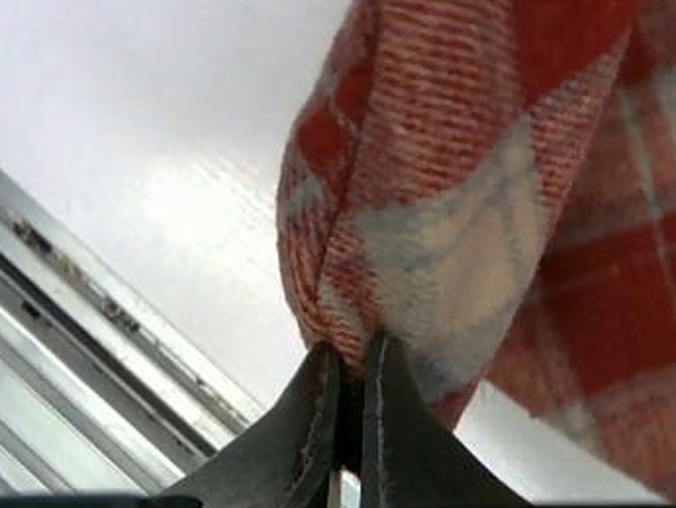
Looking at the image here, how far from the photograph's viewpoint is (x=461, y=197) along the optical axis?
0.16 meters

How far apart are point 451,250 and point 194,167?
161mm

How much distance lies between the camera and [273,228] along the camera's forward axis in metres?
0.29

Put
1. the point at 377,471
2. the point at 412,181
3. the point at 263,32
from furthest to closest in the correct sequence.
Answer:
the point at 263,32 → the point at 412,181 → the point at 377,471

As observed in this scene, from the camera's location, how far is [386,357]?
0.13 meters

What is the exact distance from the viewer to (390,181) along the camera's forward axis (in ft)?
0.50

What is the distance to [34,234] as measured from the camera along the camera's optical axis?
1.038 ft

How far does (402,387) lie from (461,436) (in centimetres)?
17.2

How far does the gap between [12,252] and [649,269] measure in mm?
244

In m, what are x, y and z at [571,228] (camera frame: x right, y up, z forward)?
(0.075, 0.008, 0.245)

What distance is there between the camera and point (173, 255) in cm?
30.0

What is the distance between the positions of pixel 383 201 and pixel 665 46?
13.4cm

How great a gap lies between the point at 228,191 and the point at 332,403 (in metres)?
0.19

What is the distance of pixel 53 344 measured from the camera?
319 millimetres

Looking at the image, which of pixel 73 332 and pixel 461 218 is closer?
pixel 461 218

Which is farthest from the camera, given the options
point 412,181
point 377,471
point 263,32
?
point 263,32

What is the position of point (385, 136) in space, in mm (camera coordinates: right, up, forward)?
(9, 23, 152)

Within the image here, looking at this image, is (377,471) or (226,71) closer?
(377,471)

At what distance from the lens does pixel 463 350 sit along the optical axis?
6.49 inches

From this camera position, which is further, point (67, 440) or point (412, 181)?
point (67, 440)

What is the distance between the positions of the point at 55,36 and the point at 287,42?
0.308 ft

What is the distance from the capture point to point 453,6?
0.529ft

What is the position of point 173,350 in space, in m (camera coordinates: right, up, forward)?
(-0.063, -0.037, 0.304)
